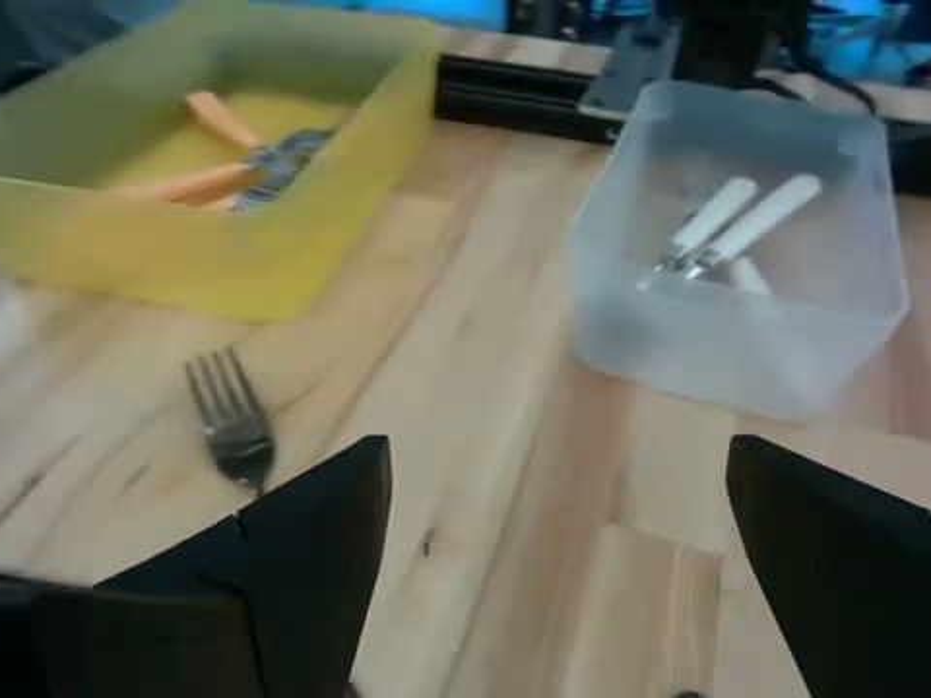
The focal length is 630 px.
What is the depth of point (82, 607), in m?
0.040
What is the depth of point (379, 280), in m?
0.331
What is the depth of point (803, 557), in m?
0.084
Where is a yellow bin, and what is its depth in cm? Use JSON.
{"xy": [94, 132], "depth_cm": 37.4}
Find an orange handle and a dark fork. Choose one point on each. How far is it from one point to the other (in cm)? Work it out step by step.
Orange handle: at (214, 113), depth ~ 42.7 cm
Dark fork: at (227, 404), depth ~ 26.9 cm
Gap across the image ~ 20.3 cm
Depth gap = 42.7 - 26.9 = 15.8 cm
Straight-line distance = sqrt(gap across the image**2 + depth gap**2) = sqrt(20.3**2 + 15.8**2) = 25.7 cm
